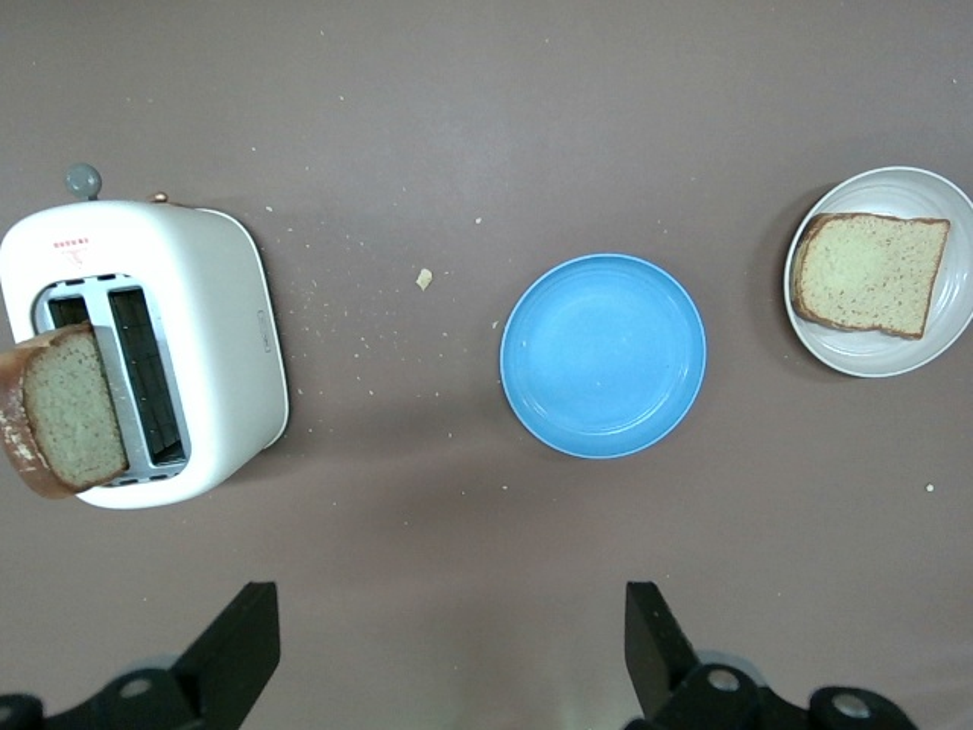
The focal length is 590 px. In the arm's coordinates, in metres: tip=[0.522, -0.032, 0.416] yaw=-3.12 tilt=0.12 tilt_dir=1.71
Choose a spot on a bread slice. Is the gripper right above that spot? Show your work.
Bread slice: pixel (58, 425)
Where the gripper would land: (474, 344)
Offset right in the image ≈ -0.260 m
Offset up in the image ≈ -0.010 m
Image right, in the arm's axes = (cos(yaw), sin(yaw)) = (cos(-3.12), sin(-3.12)) = (-1.000, -0.022)
Image up, in the arm's axes = (-sin(yaw), cos(yaw)) = (0.022, -1.000)
Move = offset right × image right + offset up × image up = -0.260 × (-1.000, -0.022) + (-0.010) × (0.022, -1.000) = (0.260, 0.016) m
New position = tip + move = (0.522, -0.032) + (0.260, 0.016) = (0.782, -0.016) m
Length of the move = √(0.260² + 0.016²) = 0.260 m
Lined up (within 0.02 m)? 0.260 ≥ 0.02, so no
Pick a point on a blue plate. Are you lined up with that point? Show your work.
Blue plate: pixel (602, 349)
Where the gripper would land: (474, 344)
Offset right in the image ≈ 0.126 m
Offset up in the image ≈ -0.006 m
Image right, in the arm's axes = (cos(yaw), sin(yaw)) = (cos(-3.12), sin(-3.12)) = (-1.000, -0.022)
Image up, in the arm's axes = (-sin(yaw), cos(yaw)) = (0.022, -1.000)
Move = offset right × image right + offset up × image up = 0.126 × (-1.000, -0.022) + (-0.006) × (0.022, -1.000) = (-0.126, 0.003) m
New position = tip + move = (0.522, -0.032) + (-0.126, 0.003) = (0.396, -0.029) m
Length of the move = √((-0.126)² + 0.003²) = 0.126 m
Lined up (within 0.02 m)? 0.126 ≥ 0.02, so no
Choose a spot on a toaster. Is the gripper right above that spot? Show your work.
Toaster: pixel (167, 282)
Where the gripper would land: (474, 344)
Offset right in the image ≈ -0.207 m
Offset up in the image ≈ 0.074 m
Image right, in the arm's axes = (cos(yaw), sin(yaw)) = (cos(-3.12), sin(-3.12)) = (-1.000, -0.022)
Image up, in the arm's axes = (-sin(yaw), cos(yaw)) = (0.022, -1.000)
Move = offset right × image right + offset up × image up = -0.207 × (-1.000, -0.022) + 0.074 × (0.022, -1.000) = (0.209, -0.069) m
New position = tip + move = (0.522, -0.032) + (0.209, -0.069) = (0.731, -0.101) m
Length of the move = √(0.209² + (-0.069)²) = 0.220 m
Lined up (within 0.02 m)? 0.220 ≥ 0.02, so no
